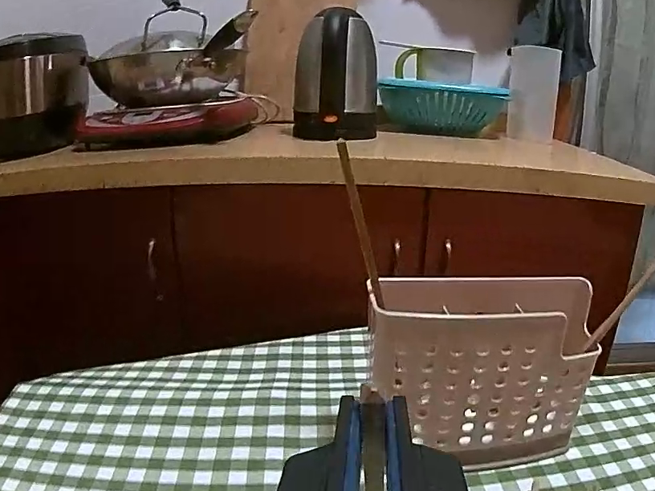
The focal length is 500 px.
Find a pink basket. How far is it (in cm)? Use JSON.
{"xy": [492, 361], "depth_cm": 34.2}
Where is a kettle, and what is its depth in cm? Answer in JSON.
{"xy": [335, 71], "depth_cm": 73.6}
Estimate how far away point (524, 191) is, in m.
0.669
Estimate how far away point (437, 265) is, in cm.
72.9
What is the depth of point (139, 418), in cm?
41.6
